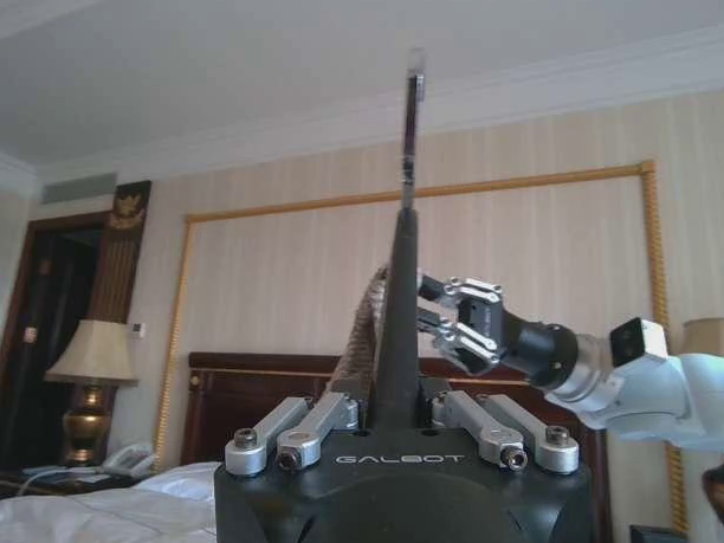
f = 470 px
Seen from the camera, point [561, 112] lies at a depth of 2.08 meters.
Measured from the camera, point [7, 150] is 3.21 meters away.
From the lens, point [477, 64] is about 2.16 meters away.
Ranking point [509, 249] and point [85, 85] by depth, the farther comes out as point [85, 85].
